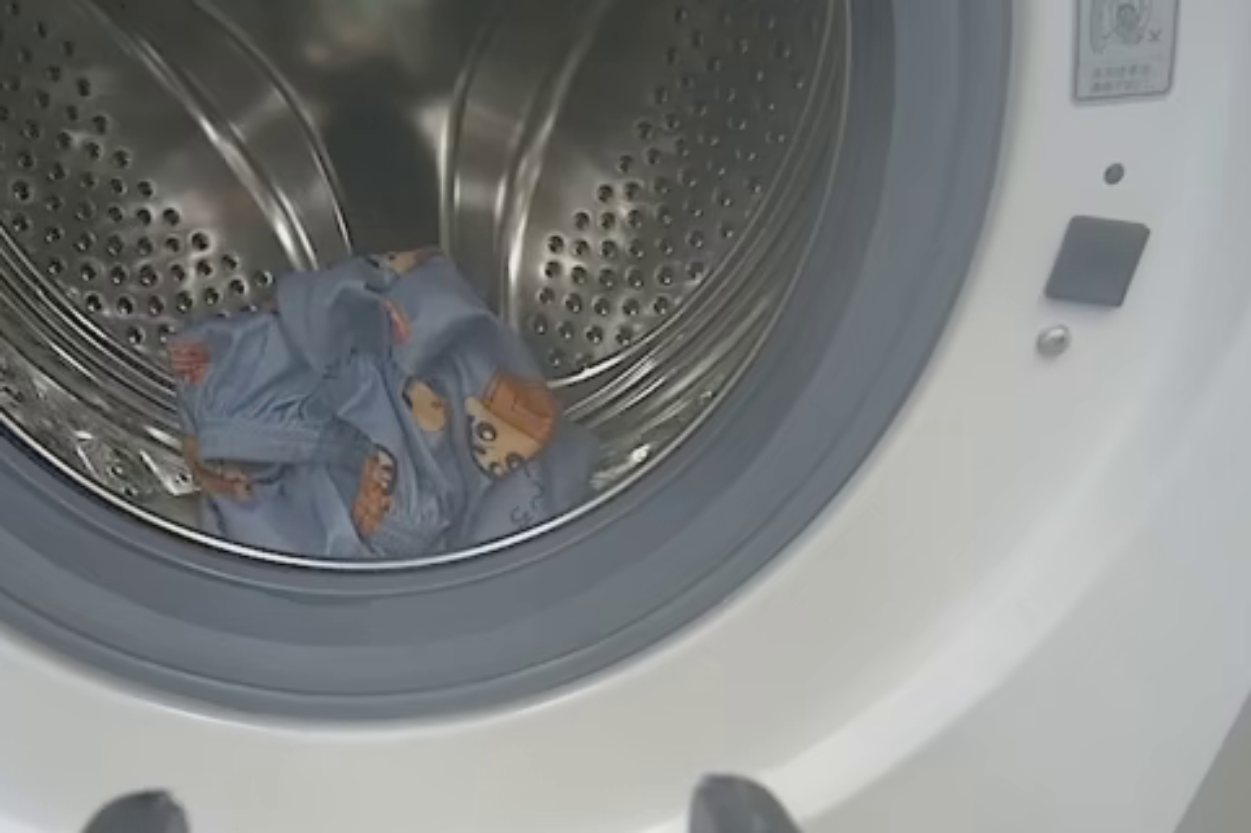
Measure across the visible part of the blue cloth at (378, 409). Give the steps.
True size ≈ 13.9 cm
Endpoints: (191, 451), (538, 374)
Size in pixels = √((538 - 191)² + (451 - 374)²) = 355 px
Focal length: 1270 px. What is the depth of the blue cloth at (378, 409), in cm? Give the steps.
Distance = focal length · true size / size in pixels = 1270 · 13.9 / 355 = 49.7 cm
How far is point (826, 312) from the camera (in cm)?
32.8
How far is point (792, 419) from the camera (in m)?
0.34
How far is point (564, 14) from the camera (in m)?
0.56
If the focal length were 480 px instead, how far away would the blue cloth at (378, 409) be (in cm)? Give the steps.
Distance = focal length · true size / size in pixels = 480 · 13.9 / 355 = 18.8 cm
